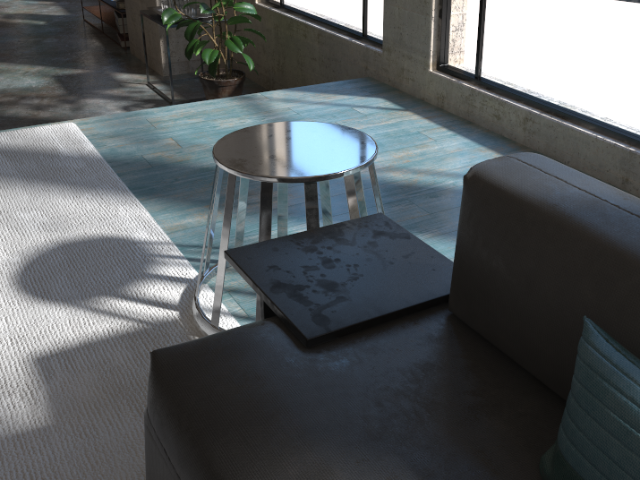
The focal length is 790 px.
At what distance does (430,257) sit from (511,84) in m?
2.12

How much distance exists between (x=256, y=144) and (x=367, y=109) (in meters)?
1.95

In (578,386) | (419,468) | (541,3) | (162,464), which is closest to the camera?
(578,386)

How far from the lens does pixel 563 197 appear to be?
1.33 meters

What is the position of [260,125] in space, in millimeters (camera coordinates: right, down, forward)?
(-173, -335, 2333)

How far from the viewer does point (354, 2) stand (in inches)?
186

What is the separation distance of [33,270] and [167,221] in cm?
50

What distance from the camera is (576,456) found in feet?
3.47

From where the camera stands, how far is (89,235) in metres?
2.77

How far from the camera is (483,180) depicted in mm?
1439

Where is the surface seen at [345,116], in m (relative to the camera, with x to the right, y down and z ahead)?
(0.13, -0.62, 3.95)

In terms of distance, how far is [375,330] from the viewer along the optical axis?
5.10 feet

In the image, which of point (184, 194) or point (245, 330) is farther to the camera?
point (184, 194)

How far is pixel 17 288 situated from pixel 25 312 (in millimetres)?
149

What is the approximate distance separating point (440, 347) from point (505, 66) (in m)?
2.47

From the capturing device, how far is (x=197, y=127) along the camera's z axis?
381 cm

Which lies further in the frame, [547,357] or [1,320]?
[1,320]

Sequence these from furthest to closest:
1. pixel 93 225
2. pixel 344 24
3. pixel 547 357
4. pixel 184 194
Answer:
pixel 344 24, pixel 184 194, pixel 93 225, pixel 547 357

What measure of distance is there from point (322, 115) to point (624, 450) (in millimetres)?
3122

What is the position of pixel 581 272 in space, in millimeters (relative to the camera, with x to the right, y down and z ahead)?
(410, 52, 1225)

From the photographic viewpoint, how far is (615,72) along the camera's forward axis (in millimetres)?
3069

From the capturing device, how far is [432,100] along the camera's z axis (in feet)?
13.5
